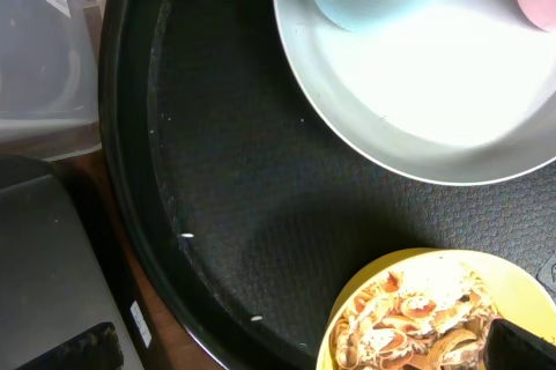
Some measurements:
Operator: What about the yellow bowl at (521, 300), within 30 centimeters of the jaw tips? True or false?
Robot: true
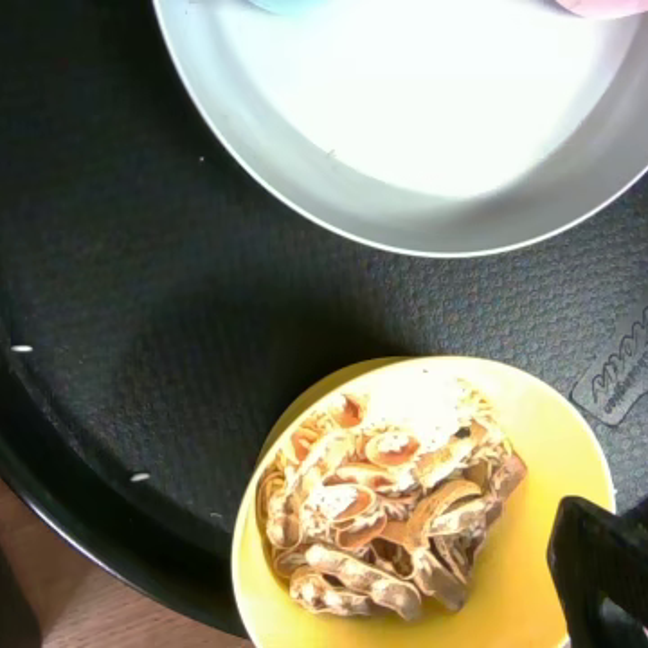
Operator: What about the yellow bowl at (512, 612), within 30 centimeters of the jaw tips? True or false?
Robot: true
